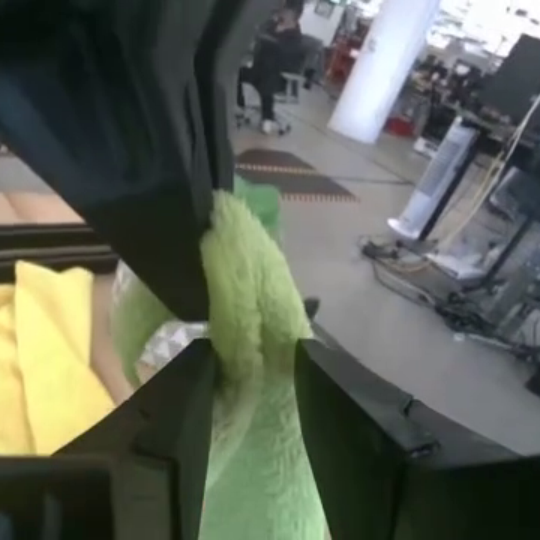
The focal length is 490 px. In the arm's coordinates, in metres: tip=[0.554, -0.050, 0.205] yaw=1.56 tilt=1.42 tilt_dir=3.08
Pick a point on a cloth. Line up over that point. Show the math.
Cloth: pixel (263, 504)
Going straight down, the gripper lands at: (254, 355)
Error right in the image ≈ 0.017 m
Error up in the image ≈ -0.009 m
Image right, in the arm's axes = (cos(yaw), sin(yaw)) = (cos(1.56), sin(1.56)) = (0.011, 1.000)
Image up, in the arm's axes = (-sin(yaw), cos(yaw)) = (-1.000, 0.011)
Move = error right * image right + error up * image up = 0.017 * (0.011, 1.000) + (-0.009) * (-1.000, 0.011) = (0.009, 0.017) m
Goal = tip + move = (0.554, -0.050) + (0.009, 0.017) = (0.563, -0.033) m
Length of the move = sqrt(0.009^2 + 0.017^2) = 0.019 m
Lined up to begin with (within 0.02 m)? 0.019 < 0.02, so yes
